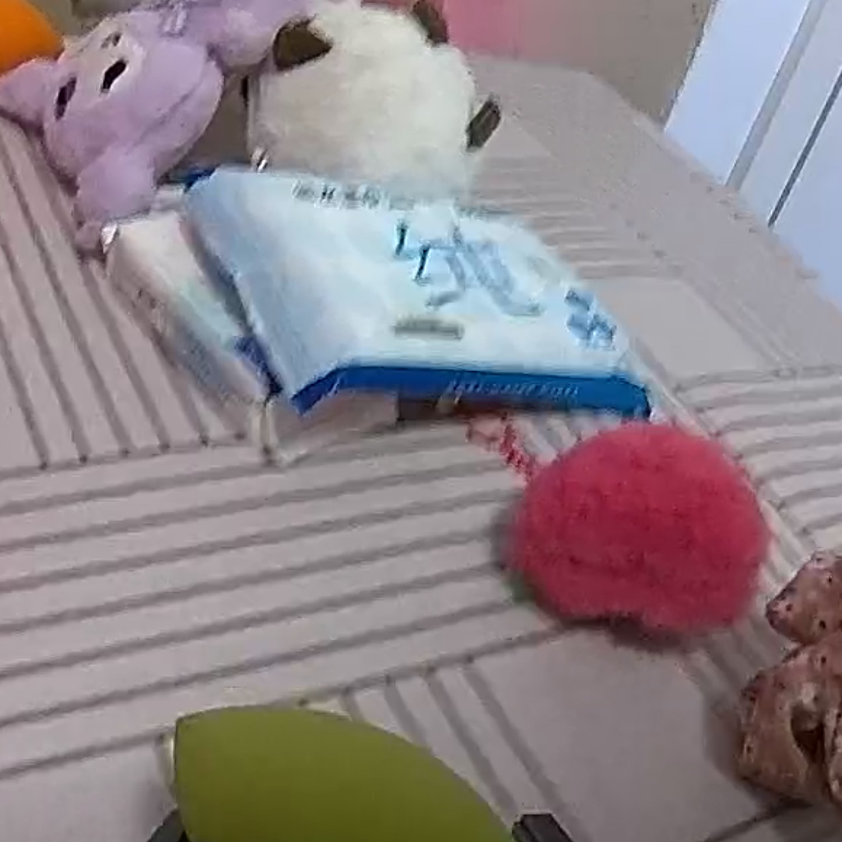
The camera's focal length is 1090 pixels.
Query: For someone facing the camera, would it be right to tell them the white fluffy plush is on their right compared to the fluffy red pompom?
Result: yes
Query: If the white fluffy plush tows the purple plush toy behind it, which way is the pair heading in the image, left or right?
Result: right
Query: If you cut the photo in half but wanted to keep the purple plush toy, which half would you keep, right or left?
Result: left
Query: Which way should the camera pan to push the fluffy red pompom further from the centre of the view, left or right?
Result: left
